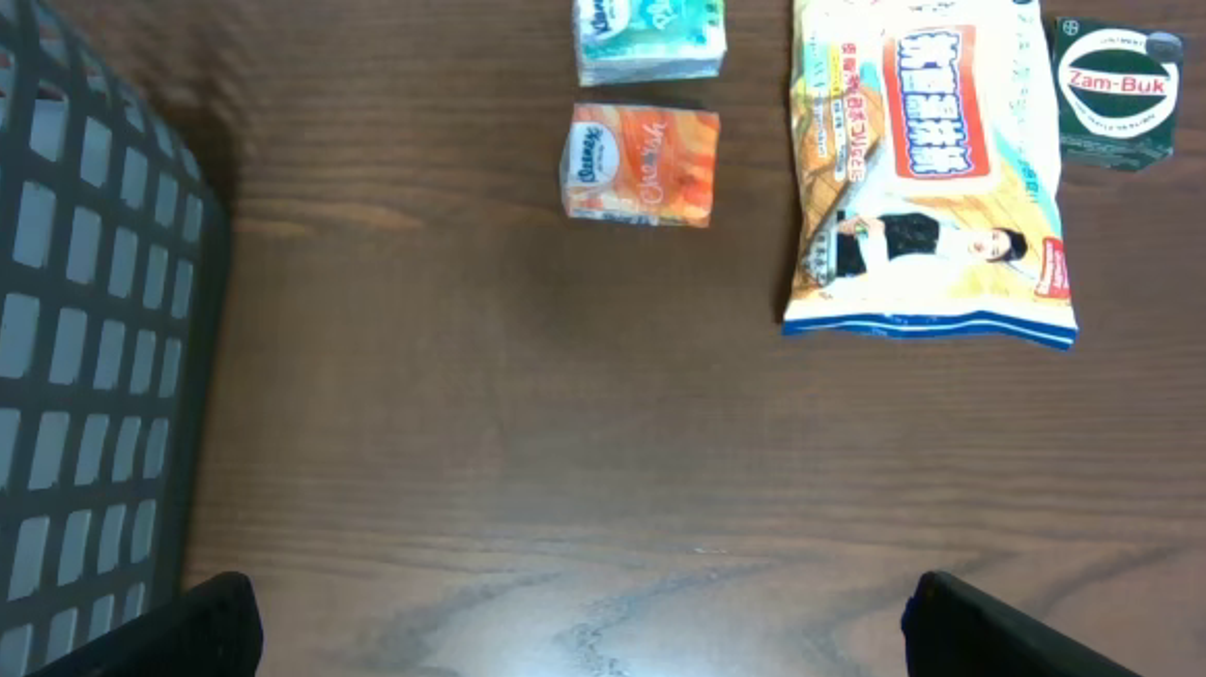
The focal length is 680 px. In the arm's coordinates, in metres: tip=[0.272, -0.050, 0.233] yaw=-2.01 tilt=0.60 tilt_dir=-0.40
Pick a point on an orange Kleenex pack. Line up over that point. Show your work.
Orange Kleenex pack: at (641, 148)
Spot straight below the gripper: (586, 510)
Gap right in the picture ≈ 0.026 m
Gap up in the picture ≈ 0.175 m
Picture right, in the arm's axes = (cos(yaw), sin(yaw)) = (cos(-2.01), sin(-2.01)) = (-0.425, -0.905)
Picture up, in the arm's axes = (-sin(yaw), cos(yaw)) = (0.905, -0.425)
Move = gap right · picture right + gap up · picture up = 0.026 · (-0.425, -0.905) + 0.175 · (0.905, -0.425) = (0.147, -0.098) m
New position = tip + move = (0.272, -0.050) + (0.147, -0.098) = (0.419, -0.148) m
Length of the move = √(0.147² + (-0.098)²) = 0.177 m
Already lined up (within 0.02 m)? 0.177 ≥ 0.02, so no
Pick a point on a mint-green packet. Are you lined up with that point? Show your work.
Mint-green packet: at (645, 40)
Spot straight below the gripper: (586, 510)
Gap right in the picture ≈ 0.028 m
Gap up in the picture ≈ 0.230 m
Picture right, in the arm's axes = (cos(yaw), sin(yaw)) = (cos(-2.01), sin(-2.01)) = (-0.425, -0.905)
Picture up, in the arm's axes = (-sin(yaw), cos(yaw)) = (0.905, -0.425)
Move = gap right · picture right + gap up · picture up = 0.028 · (-0.425, -0.905) + 0.230 · (0.905, -0.425) = (0.196, -0.123) m
New position = tip + move = (0.272, -0.050) + (0.196, -0.123) = (0.468, -0.173) m
Length of the move = √(0.196² + (-0.123)²) = 0.231 m
Lined up (within 0.02 m)? 0.231 ≥ 0.02, so no
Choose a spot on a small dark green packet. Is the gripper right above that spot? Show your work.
Small dark green packet: at (1115, 63)
Spot straight below the gripper: (586, 510)
Gap right in the picture ≈ 0.255 m
Gap up in the picture ≈ 0.216 m
Picture right, in the arm's axes = (cos(yaw), sin(yaw)) = (cos(-2.01), sin(-2.01)) = (-0.425, -0.905)
Picture up, in the arm's axes = (-sin(yaw), cos(yaw)) = (0.905, -0.425)
Move = gap right · picture right + gap up · picture up = 0.255 · (-0.425, -0.905) + 0.216 · (0.905, -0.425) = (0.087, -0.323) m
New position = tip + move = (0.272, -0.050) + (0.087, -0.323) = (0.359, -0.373) m
Length of the move = √(0.087² + (-0.323)²) = 0.335 m
Lined up (within 0.02 m)? 0.335 ≥ 0.02, so no
